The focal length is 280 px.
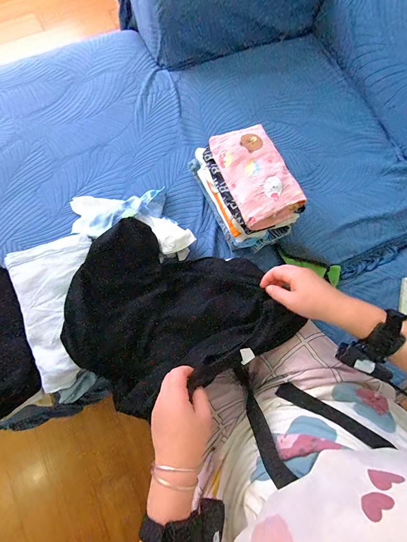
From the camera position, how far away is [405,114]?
817mm

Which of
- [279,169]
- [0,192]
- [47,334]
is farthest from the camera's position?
[0,192]

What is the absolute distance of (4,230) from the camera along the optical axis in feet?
2.372

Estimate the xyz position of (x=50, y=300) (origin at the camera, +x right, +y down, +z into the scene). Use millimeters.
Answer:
(-279, 54, 507)

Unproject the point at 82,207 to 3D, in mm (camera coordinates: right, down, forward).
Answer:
(-327, -173, 755)

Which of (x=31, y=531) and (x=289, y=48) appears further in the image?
(x=31, y=531)

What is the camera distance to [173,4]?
0.791 metres

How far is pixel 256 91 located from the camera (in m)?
0.894

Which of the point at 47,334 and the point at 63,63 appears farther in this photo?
the point at 63,63

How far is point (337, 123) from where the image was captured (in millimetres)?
848

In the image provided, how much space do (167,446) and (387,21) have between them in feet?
3.992

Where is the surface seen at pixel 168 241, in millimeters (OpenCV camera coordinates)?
(-83, -69, 655)

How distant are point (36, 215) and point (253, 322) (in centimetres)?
63.1

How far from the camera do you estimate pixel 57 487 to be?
105.6 cm

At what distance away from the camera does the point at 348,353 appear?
0.407m

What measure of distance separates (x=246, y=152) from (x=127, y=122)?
43.3 centimetres

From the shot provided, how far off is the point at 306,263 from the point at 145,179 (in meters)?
0.494

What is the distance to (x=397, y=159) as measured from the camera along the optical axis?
2.793ft

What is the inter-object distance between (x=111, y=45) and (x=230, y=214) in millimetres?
751

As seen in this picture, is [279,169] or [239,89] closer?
[279,169]

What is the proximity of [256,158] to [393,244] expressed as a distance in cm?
48.2

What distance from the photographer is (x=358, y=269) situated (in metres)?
0.743

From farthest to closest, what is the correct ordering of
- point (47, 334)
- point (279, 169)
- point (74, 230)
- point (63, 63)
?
point (63, 63)
point (74, 230)
point (279, 169)
point (47, 334)
